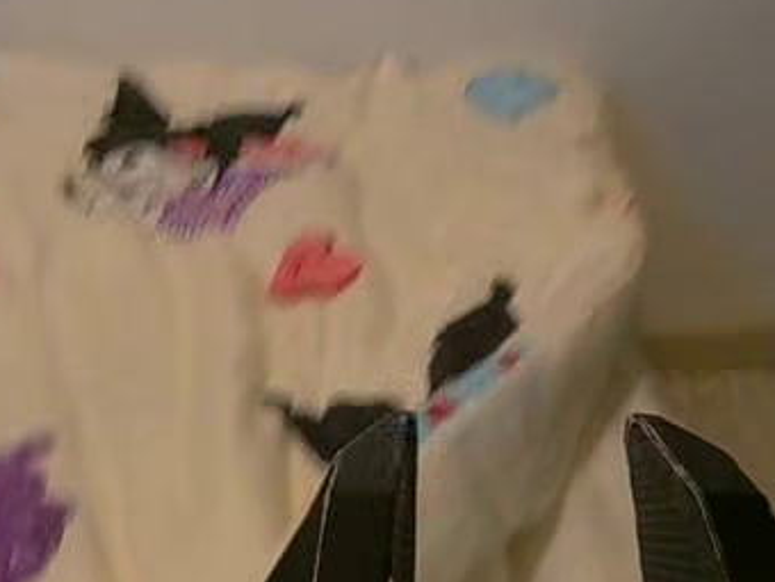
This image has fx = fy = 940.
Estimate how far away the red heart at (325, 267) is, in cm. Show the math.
Actual span ~ 6.1 cm
Opposite edges: (279, 267), (363, 267)
Span in pixels = 363 - 279 = 84 px
Depth = focal length * actual span / span in pixels = 940 * 6.1 / 84 = 68.3 cm
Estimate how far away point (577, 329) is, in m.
0.513
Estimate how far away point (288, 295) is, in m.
0.638
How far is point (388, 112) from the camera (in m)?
0.861
